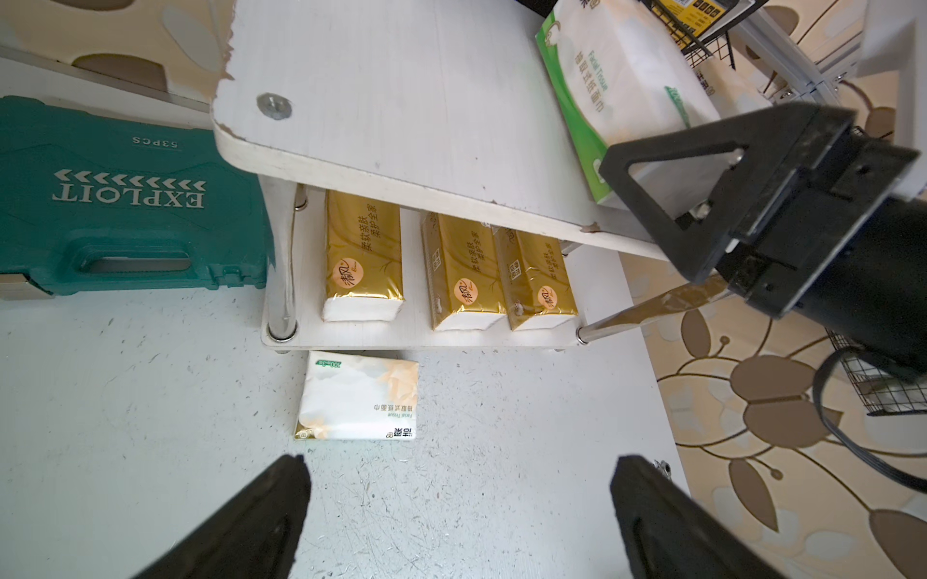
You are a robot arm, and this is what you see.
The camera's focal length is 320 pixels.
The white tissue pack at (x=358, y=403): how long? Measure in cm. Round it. ~13 centimetres.
